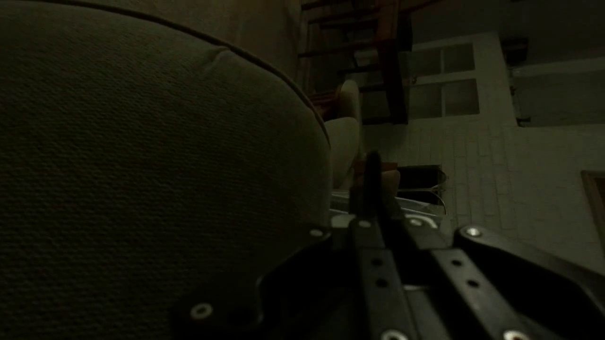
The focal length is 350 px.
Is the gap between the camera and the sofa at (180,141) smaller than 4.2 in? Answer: nope
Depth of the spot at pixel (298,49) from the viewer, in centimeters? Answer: about 200.0 cm
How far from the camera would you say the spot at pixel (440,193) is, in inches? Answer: about 76.0 in
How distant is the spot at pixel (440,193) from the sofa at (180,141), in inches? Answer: about 75.2 in
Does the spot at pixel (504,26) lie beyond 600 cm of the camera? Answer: nope
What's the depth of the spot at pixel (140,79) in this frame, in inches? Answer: about 9.0 in
